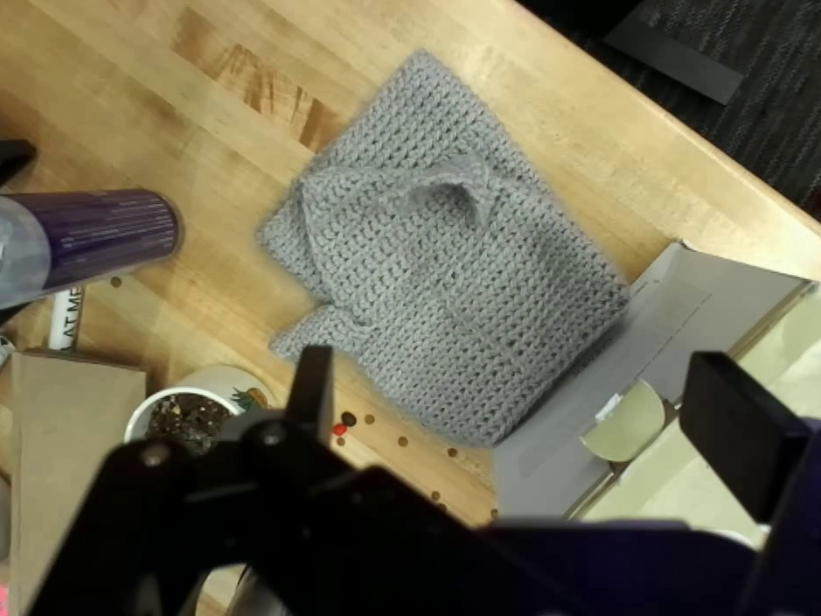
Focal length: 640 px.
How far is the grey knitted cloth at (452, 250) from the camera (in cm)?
36.3
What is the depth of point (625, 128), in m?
0.352
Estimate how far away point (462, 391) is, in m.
0.365
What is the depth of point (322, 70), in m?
0.370
